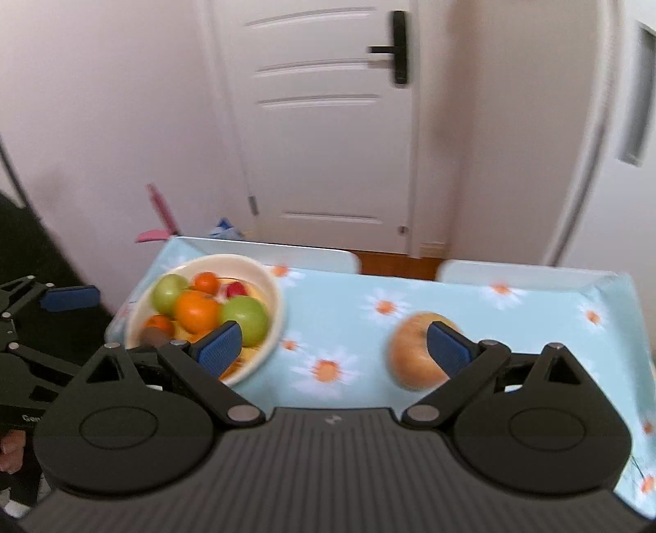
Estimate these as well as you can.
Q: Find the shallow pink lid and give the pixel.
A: I don't see any shallow pink lid in this image.
Q: Any cream bowl in view? Answer yes or no.
A: yes
